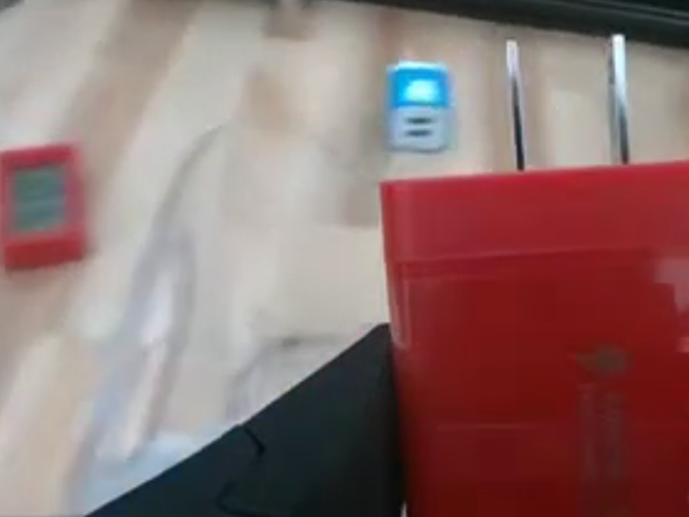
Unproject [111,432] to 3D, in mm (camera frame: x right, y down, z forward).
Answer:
(-83, 64, 322)

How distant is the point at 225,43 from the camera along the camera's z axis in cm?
51.2

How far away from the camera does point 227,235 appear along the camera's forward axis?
396mm

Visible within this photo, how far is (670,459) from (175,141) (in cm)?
38.6

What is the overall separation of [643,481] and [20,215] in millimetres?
343

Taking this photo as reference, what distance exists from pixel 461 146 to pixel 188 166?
0.146 m

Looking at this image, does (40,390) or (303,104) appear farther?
(303,104)

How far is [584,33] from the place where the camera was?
21.67 inches

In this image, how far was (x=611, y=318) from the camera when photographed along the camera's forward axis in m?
0.085

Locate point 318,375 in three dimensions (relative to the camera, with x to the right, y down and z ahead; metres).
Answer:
(-0.002, 0.013, 0.090)

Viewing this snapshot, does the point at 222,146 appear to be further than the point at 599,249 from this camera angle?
Yes

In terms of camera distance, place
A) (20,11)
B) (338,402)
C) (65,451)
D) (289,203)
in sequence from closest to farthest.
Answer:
1. (338,402)
2. (65,451)
3. (289,203)
4. (20,11)

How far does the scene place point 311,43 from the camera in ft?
1.703

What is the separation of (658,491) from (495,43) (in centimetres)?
48.7

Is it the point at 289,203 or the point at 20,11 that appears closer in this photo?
the point at 289,203

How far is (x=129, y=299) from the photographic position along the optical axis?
367 mm

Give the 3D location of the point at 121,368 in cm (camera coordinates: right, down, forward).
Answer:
(-8.5, 4.3, 34.3)

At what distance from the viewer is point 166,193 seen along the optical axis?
0.414 meters

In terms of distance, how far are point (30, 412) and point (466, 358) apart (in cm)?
27.5

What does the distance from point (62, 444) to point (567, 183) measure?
274 mm

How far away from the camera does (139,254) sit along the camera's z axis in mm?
386

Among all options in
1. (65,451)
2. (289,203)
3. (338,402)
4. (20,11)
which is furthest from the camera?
(20,11)

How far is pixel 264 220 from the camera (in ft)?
1.326
